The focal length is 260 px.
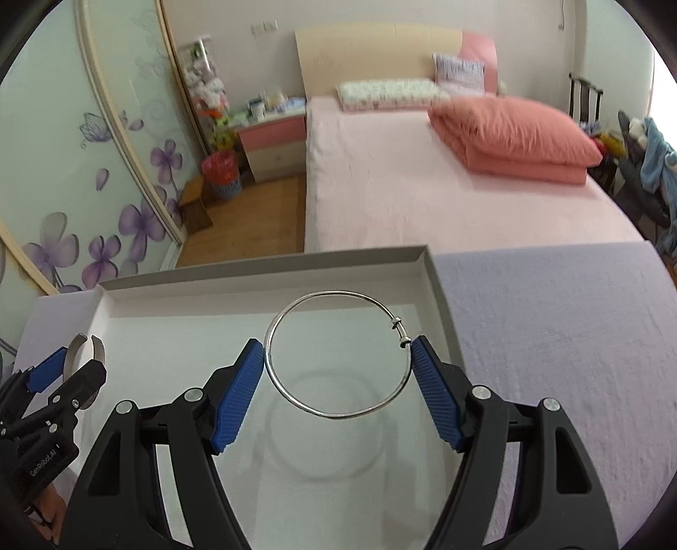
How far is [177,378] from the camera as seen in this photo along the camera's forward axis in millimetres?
154

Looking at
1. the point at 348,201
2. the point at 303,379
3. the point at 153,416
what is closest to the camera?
the point at 153,416

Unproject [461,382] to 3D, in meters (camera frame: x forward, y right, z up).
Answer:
(0.077, 0.042, -0.037)

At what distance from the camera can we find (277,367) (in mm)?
155

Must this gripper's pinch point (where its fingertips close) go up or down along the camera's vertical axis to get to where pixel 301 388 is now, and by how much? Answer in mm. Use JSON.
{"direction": "down", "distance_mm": 32}

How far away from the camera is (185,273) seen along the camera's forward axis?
190 millimetres

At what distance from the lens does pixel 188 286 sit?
0.194m

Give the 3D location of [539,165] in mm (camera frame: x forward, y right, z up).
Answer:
(702, 763, 413)

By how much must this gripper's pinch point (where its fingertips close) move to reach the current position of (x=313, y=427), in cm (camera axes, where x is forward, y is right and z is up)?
(0.1, -1.5, -5.1)

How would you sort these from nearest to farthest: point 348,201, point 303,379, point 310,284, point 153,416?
point 153,416
point 303,379
point 310,284
point 348,201

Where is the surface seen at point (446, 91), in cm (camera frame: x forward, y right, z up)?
(124.8, 68.6, 116.5)

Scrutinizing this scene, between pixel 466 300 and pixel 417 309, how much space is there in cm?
4.0

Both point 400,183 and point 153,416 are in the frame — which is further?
point 400,183

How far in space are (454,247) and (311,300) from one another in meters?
0.536

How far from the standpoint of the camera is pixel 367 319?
0.169m

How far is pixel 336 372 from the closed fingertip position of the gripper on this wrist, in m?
0.030

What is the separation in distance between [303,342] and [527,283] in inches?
7.09

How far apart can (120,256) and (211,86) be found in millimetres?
1214

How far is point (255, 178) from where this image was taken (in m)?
1.685

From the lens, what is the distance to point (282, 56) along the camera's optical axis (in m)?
1.281

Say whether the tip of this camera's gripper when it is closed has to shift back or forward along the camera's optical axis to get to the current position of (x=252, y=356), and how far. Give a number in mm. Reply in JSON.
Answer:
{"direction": "back", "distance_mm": 29}

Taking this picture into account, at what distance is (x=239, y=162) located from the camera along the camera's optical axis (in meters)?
1.665

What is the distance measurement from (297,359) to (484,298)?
0.454 feet

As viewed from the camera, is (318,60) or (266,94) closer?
(318,60)

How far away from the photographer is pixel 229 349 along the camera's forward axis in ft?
0.546

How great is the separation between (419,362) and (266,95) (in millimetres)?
1990

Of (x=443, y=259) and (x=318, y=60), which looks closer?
(x=443, y=259)
